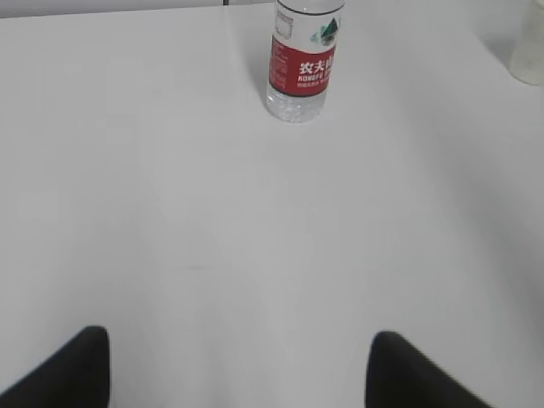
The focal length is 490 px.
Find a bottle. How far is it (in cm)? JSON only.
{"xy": [306, 24], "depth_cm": 39.5}
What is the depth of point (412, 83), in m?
0.545
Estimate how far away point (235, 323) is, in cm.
35.3
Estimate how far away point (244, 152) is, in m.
0.469
